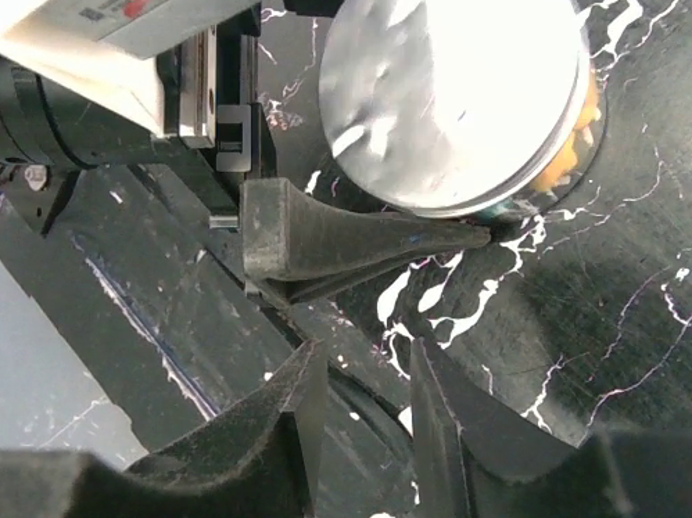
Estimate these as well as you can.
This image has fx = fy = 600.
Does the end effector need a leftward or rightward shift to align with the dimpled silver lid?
right
